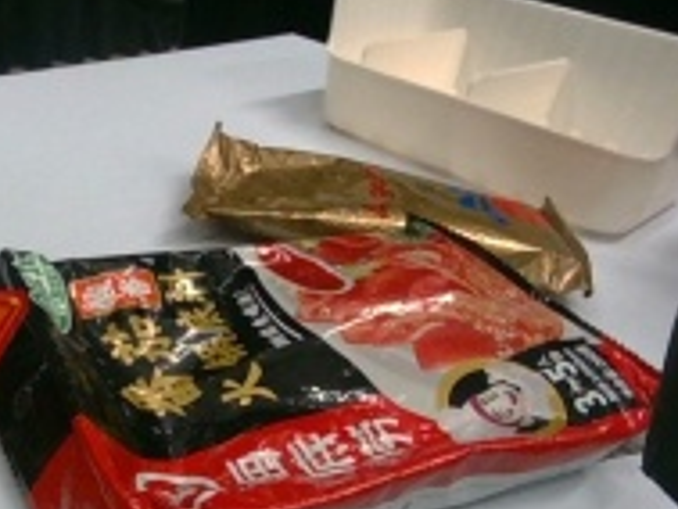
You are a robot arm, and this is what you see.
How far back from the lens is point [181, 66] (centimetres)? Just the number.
62.1
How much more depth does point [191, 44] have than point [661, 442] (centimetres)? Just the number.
152.5
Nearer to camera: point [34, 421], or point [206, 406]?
point [34, 421]
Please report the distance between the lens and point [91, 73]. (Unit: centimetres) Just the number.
57.0
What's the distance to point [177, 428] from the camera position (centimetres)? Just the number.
23.4
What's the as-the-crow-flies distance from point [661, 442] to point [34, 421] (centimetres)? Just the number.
17.3
